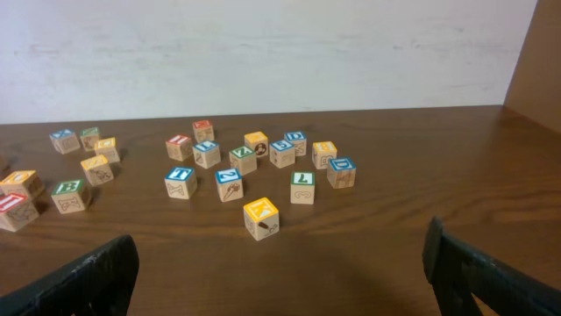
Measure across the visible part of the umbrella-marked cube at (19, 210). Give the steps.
Physical size ≈ 3.9 cm
Opposite edges: (19, 195), (19, 228)
Size in the image = 228 - 195 = 33 px
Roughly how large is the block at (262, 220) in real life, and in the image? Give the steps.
Physical size ≈ 4.0 cm
Opposite edges: (255, 201), (268, 236)
Size in the image = sqrt((268 - 255)^2 + (236 - 201)^2) = 37 px
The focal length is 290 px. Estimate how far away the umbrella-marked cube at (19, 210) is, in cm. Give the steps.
Distance = focal length * physical size / size in the image = 290 * 3.9 / 33 = 34.3 cm
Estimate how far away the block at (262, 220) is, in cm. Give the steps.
Distance = focal length * physical size / size in the image = 290 * 4.0 / 37 = 31.4 cm
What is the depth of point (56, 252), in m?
0.30
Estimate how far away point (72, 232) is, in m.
0.33
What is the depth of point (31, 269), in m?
0.28
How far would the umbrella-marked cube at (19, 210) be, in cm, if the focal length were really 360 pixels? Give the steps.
Distance = focal length * physical size / size in the image = 360 * 3.9 / 33 = 42.5 cm
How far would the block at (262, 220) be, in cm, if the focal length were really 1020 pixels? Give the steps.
Distance = focal length * physical size / size in the image = 1020 * 4.0 / 37 = 110.3 cm
